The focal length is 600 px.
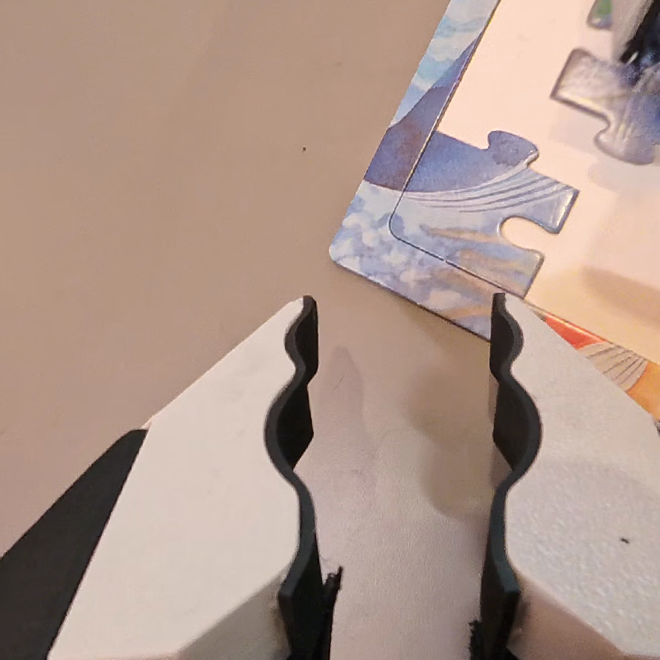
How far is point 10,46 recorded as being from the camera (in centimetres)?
24.7

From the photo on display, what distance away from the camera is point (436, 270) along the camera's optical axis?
0.178 metres

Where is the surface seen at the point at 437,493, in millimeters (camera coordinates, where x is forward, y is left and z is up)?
(172, -34, -48)

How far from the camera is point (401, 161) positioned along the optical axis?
7.29 inches

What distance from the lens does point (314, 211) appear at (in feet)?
0.640

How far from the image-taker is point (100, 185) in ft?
0.744

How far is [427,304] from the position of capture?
17.7 cm

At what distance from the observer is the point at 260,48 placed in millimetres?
207

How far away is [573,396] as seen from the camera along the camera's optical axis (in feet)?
0.309

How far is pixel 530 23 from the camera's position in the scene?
174 millimetres

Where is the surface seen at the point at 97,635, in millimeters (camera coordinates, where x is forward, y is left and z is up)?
(66, 24, -33)

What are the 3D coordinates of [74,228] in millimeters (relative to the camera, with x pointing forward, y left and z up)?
(229, 87, 36)
